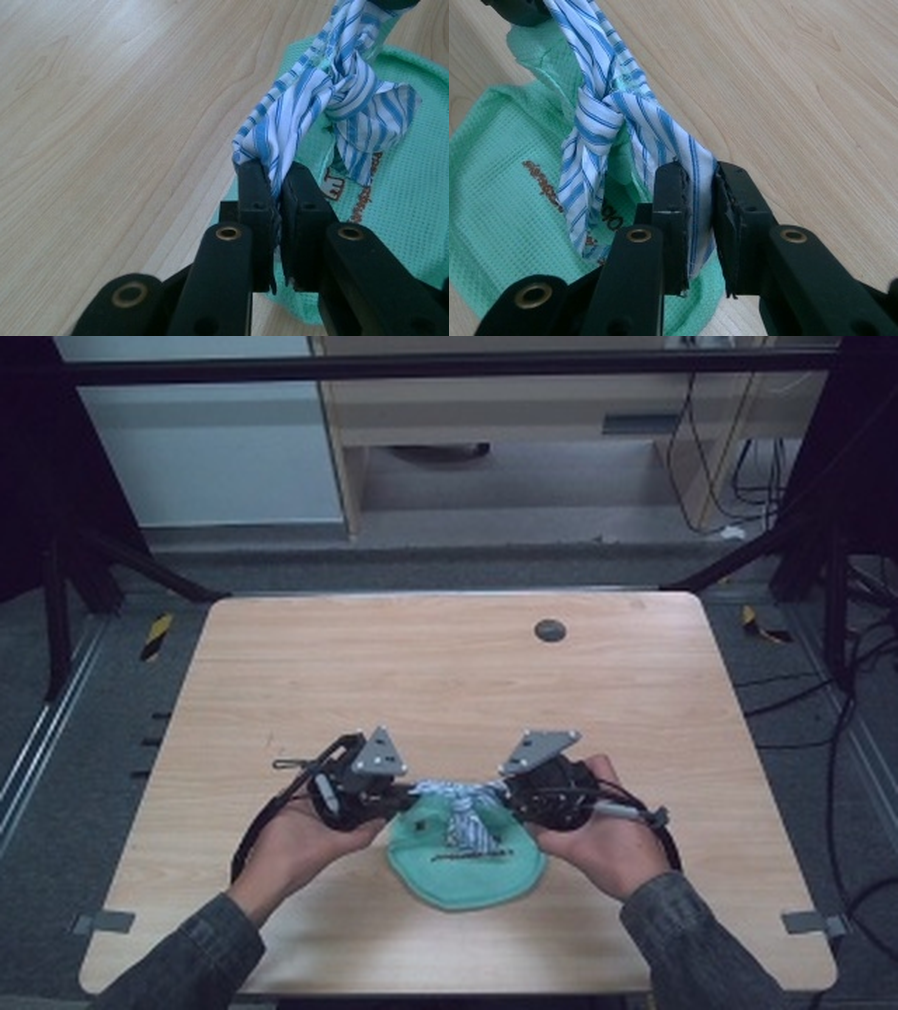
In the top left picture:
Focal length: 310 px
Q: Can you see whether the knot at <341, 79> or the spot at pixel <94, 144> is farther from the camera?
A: spot at pixel <94, 144>
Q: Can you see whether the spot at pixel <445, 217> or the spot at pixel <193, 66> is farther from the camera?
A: spot at pixel <193, 66>
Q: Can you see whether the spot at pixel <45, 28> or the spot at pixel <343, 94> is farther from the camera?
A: spot at pixel <45, 28>
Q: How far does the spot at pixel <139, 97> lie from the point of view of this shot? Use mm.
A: 228
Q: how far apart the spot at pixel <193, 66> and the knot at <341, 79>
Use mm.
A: 153
